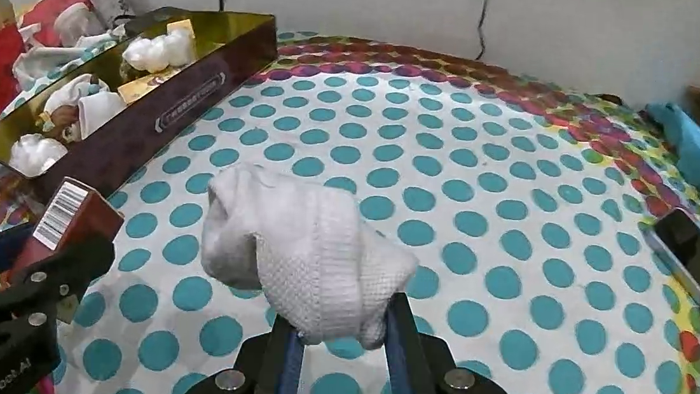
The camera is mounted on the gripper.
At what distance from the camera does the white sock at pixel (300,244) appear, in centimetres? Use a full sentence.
From the viewpoint of this photo, the white sock at pixel (300,244) is 10.0 centimetres away.

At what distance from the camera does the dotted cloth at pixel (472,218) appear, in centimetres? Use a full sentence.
From the viewpoint of this photo, the dotted cloth at pixel (472,218) is 26.1 centimetres away.

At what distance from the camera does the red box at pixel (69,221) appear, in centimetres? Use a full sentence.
From the viewpoint of this photo, the red box at pixel (69,221) is 14.5 centimetres away.

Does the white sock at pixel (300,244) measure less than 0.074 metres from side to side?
yes

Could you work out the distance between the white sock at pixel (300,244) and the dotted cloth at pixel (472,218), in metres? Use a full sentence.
The distance separating the white sock at pixel (300,244) and the dotted cloth at pixel (472,218) is roughly 0.189 metres.

